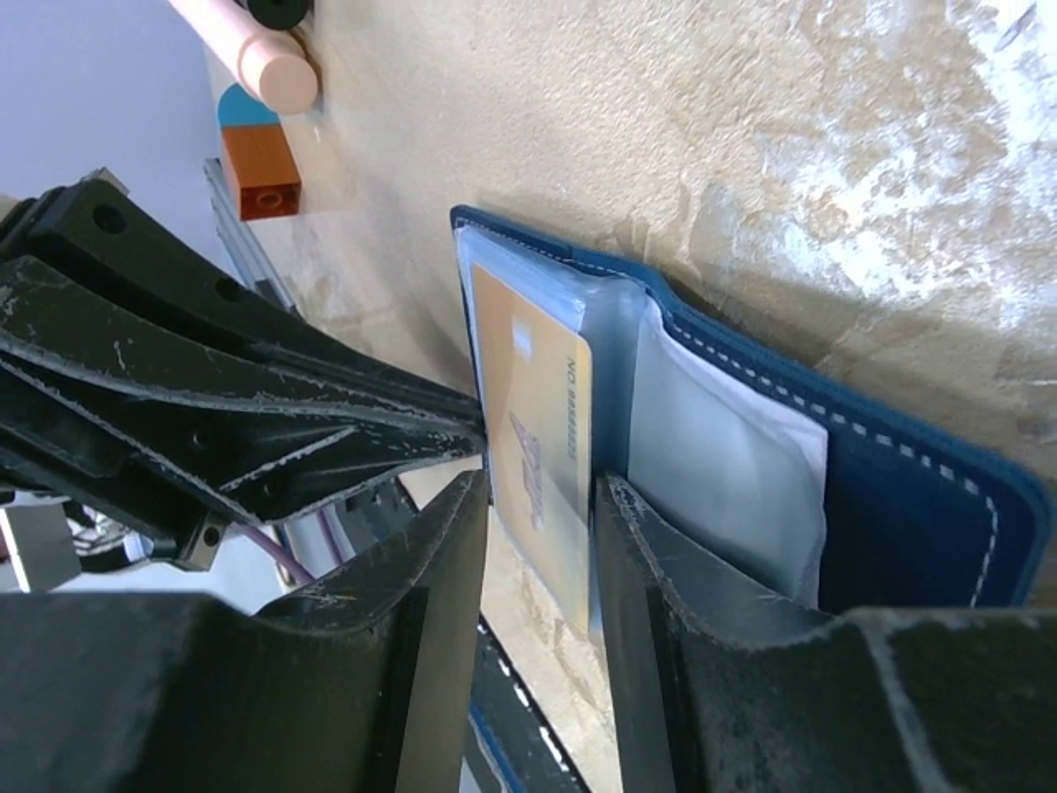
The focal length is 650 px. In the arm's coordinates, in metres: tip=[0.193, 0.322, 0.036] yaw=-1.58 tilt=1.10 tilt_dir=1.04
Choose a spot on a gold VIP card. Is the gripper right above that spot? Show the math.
Gold VIP card: at (534, 359)
Spot straight below the gripper: (555, 478)
Error right in the picture ≈ -0.005 m
Error up in the picture ≈ 0.028 m
Picture right, in the arm's axes = (cos(yaw), sin(yaw)) = (cos(-1.58), sin(-1.58)) = (-0.009, -1.000)
Picture up, in the arm's axes = (-sin(yaw), cos(yaw)) = (1.000, -0.009)
Move = error right · picture right + error up · picture up = -0.005 · (-0.009, -1.000) + 0.028 · (1.000, -0.009) = (0.028, 0.005) m
Target = tip + move = (0.193, 0.322) + (0.028, 0.005) = (0.221, 0.327) m
Distance to move = √(0.028² + 0.005²) = 0.028 m
Lined up (within 0.02 m)? 0.028 ≥ 0.02, so no
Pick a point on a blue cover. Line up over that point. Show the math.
Blue cover: at (937, 521)
Spot straight below the gripper: (555, 478)
Error right in the picture ≈ 0.078 m
Error up in the picture ≈ 0.030 m, after correcting for the viewing angle (in raw pixels, the point is below the landing spot)
Picture right, in the arm's axes = (cos(yaw), sin(yaw)) = (cos(-1.58), sin(-1.58)) = (-0.009, -1.000)
Picture up, in the arm's axes = (-sin(yaw), cos(yaw)) = (1.000, -0.009)
Move = error right · picture right + error up · picture up = 0.078 · (-0.009, -1.000) + 0.030 · (1.000, -0.009) = (0.029, -0.078) m
Target = tip + move = (0.193, 0.322) + (0.029, -0.078) = (0.222, 0.244) m
Distance to move = √(0.029² + (-0.078)²) = 0.083 m
Already lined up (within 0.02 m)? 0.083 ≥ 0.02, so no
